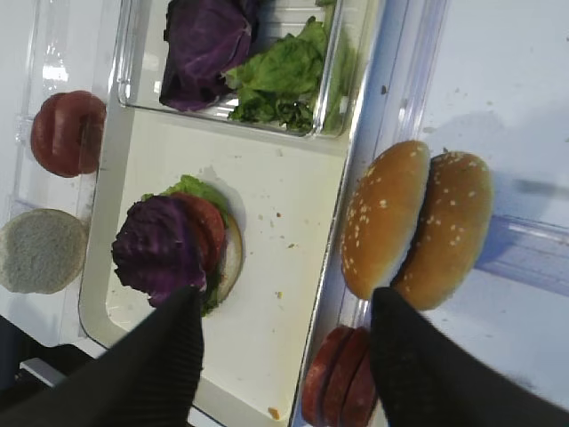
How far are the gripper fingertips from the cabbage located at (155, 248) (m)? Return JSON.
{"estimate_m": 0.233}

